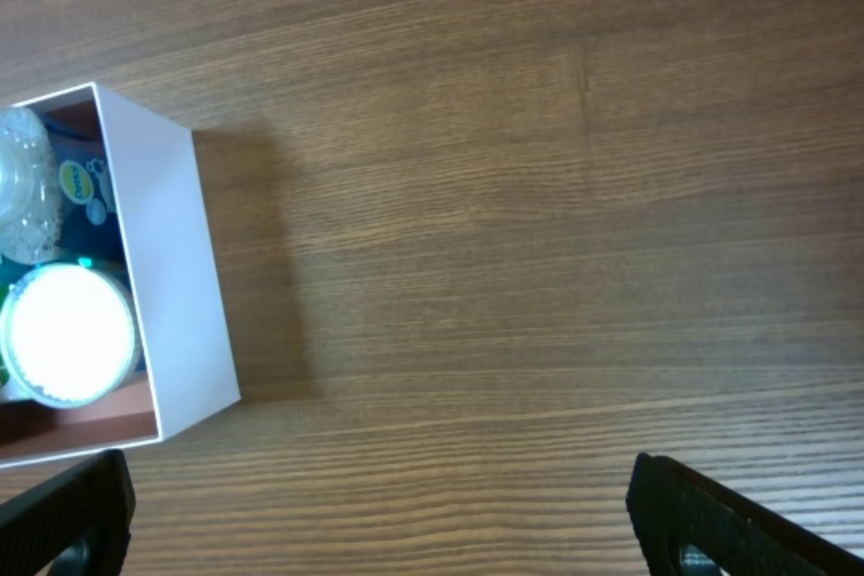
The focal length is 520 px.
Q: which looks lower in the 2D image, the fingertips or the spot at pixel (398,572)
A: the spot at pixel (398,572)
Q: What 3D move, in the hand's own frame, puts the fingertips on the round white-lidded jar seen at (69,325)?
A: left 18.0 centimeters / down 6.7 centimeters / forward 17.8 centimeters
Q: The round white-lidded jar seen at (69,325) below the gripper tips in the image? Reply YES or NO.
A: NO
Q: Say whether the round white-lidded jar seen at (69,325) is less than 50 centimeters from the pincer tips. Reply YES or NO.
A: YES
